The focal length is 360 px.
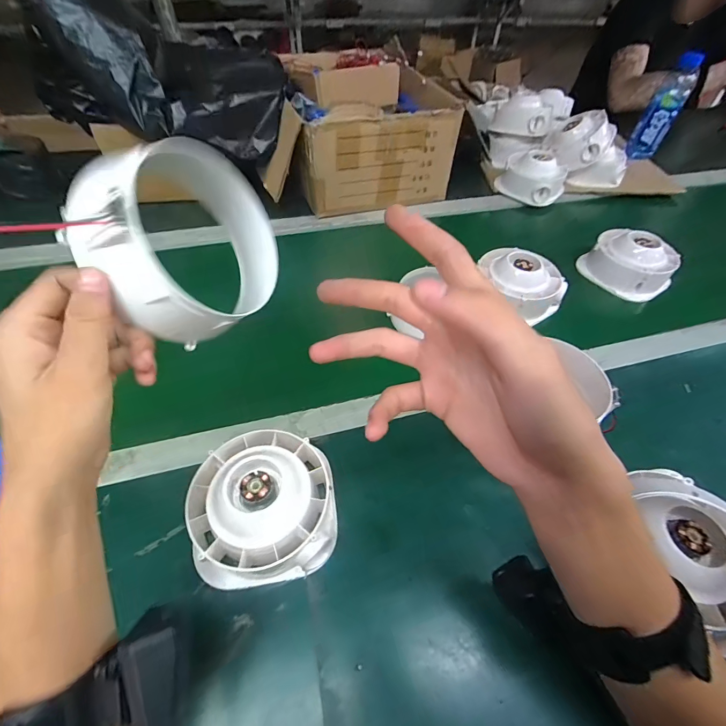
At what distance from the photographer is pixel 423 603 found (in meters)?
0.34

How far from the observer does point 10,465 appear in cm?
19.2

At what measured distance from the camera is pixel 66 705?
19.3 cm

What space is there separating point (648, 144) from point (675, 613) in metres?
1.11

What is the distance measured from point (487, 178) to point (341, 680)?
0.90 metres

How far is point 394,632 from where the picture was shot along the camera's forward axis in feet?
1.07

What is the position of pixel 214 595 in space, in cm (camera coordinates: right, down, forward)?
(-13.3, 20.9, 32.8)

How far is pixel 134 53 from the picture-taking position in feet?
1.70

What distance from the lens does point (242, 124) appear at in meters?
0.60

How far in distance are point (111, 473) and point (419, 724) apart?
36.8 centimetres

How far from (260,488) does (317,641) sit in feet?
0.45

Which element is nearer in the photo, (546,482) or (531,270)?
(546,482)

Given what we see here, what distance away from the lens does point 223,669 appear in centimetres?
29.7

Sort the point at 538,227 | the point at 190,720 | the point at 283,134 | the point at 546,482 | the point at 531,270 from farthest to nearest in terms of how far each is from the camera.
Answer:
the point at 538,227, the point at 283,134, the point at 531,270, the point at 190,720, the point at 546,482

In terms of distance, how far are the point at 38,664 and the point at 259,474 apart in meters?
0.17

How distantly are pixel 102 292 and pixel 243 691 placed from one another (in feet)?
1.05

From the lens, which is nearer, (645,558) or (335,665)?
(645,558)

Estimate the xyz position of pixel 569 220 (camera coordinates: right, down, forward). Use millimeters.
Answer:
(461, -319, 813)

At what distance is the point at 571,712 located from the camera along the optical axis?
286 millimetres

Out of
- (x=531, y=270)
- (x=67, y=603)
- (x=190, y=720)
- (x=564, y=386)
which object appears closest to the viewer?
(x=564, y=386)

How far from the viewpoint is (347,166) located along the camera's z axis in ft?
2.14

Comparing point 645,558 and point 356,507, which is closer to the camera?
point 645,558

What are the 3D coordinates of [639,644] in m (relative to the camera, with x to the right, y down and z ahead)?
(0.160, 0.162, 0.210)
